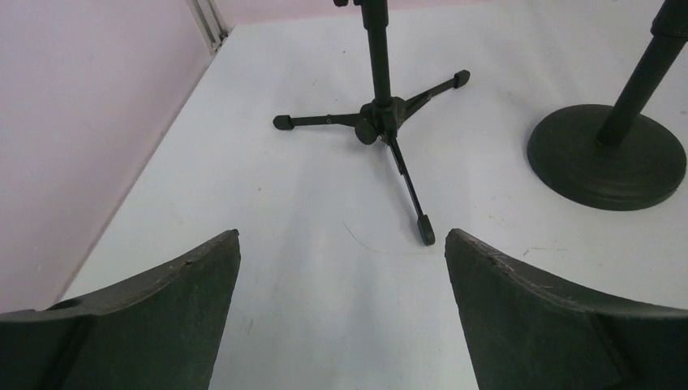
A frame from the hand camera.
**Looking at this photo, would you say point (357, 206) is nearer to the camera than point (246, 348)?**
no

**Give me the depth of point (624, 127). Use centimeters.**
26.0 cm

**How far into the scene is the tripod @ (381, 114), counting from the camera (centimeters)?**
30.4 cm

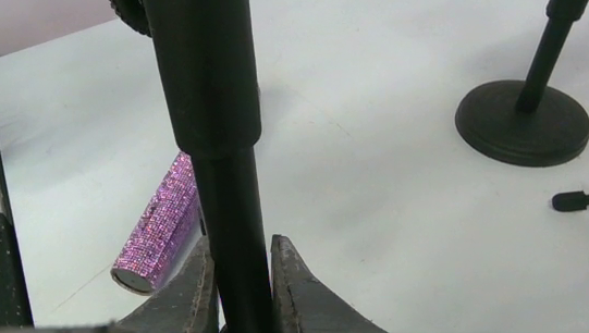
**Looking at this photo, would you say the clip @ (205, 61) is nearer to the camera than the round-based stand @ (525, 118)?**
yes

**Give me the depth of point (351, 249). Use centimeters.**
36.1 cm

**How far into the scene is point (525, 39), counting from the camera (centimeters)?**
56.2 cm

